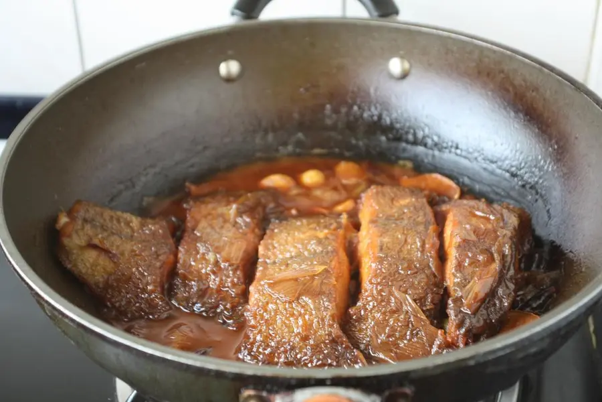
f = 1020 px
Q1. Across, is the braised fish fillet at pixel x=397, y=277 bigger than 23 mm? (Y/N)
A1. Y

Q2. How far off is the braised fish fillet at pixel x=397, y=277 from whoever took this picture? Tell me briefly.
A2. 501 mm or so.

